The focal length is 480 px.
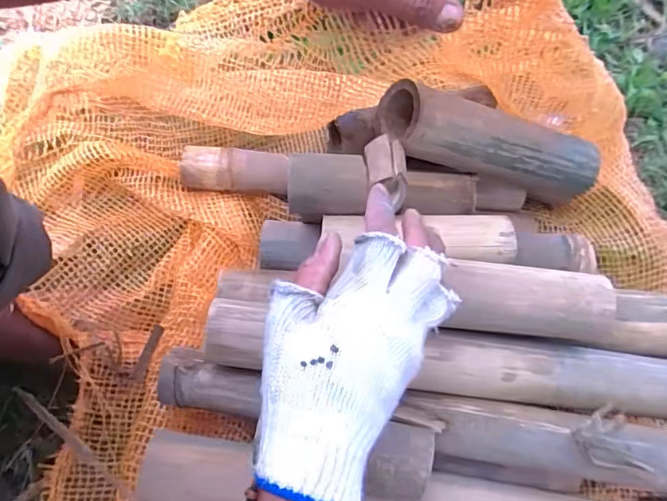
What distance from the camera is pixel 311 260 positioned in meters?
0.29

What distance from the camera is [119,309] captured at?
19.57 inches

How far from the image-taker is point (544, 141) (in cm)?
48.2

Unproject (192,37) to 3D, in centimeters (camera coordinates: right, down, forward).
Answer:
(-12.7, -19.2, 43.1)

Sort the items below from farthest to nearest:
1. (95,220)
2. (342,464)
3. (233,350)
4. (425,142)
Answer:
(95,220) → (425,142) → (233,350) → (342,464)

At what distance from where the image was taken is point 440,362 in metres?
0.40

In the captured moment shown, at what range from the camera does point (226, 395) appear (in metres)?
0.41

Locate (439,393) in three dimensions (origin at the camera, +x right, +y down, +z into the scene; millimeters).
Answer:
(91, 124, 413)

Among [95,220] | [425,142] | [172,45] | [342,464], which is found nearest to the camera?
[342,464]

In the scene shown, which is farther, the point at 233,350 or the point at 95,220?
the point at 95,220

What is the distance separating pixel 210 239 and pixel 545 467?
1.241ft

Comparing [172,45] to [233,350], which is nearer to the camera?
[233,350]

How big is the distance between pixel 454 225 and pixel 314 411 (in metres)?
0.24

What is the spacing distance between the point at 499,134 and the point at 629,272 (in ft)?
0.80

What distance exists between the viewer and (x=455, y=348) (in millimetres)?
400

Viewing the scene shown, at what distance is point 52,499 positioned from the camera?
0.40 meters

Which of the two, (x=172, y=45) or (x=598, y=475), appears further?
(x=172, y=45)

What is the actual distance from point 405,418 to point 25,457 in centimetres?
35.5

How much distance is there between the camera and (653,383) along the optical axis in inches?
16.04

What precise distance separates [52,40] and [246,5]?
0.660 feet

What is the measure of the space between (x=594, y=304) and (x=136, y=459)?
0.41 metres

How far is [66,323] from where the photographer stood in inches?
18.50

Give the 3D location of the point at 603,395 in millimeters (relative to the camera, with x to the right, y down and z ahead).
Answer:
(228, 123, 404)
